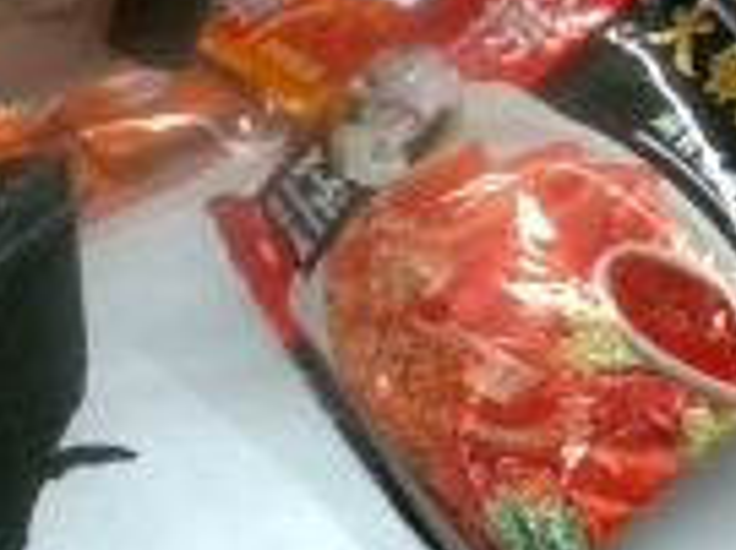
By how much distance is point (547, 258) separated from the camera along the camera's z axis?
11.17 inches

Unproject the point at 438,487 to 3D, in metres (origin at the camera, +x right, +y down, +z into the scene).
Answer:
(0.017, 0.050, 0.289)

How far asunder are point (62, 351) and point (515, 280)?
0.663 feet

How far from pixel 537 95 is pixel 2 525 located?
0.763ft

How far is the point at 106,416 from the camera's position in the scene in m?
0.360

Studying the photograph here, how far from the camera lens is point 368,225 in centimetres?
31.3

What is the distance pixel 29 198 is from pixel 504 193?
8.47 inches

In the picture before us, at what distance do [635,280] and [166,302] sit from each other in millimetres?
178

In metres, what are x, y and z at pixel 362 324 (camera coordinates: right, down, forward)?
(-0.001, 0.012, 0.307)

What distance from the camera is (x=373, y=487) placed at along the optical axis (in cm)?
32.5

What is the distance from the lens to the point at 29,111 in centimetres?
46.8

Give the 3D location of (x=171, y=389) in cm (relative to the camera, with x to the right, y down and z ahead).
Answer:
(-5.9, 3.4, 36.4)

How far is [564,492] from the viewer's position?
0.271 m

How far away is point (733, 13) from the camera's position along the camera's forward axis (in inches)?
10.73

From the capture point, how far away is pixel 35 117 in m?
0.466

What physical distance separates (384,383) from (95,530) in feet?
0.299

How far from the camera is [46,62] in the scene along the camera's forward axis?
0.305 metres
